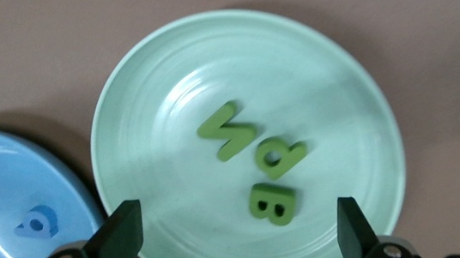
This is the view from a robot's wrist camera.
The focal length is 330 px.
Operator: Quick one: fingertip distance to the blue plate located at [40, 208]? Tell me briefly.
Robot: 19.9 centimetres, roughly.
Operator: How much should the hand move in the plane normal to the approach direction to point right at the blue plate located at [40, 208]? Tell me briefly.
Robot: Shift 16.6 centimetres left and 5.3 centimetres down.
